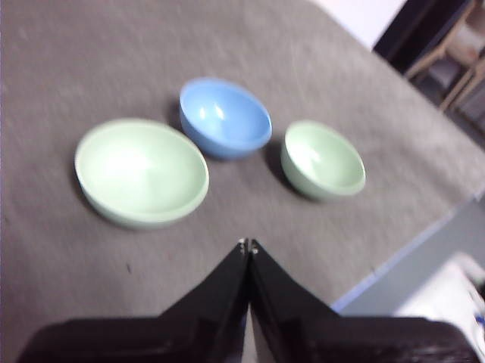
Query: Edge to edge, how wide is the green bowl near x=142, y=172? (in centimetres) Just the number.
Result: 13.7
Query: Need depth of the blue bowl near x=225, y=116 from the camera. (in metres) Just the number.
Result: 0.544
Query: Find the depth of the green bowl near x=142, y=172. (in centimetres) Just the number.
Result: 41.9
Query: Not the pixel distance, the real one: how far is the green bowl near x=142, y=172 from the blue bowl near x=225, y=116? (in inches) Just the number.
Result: 7.1
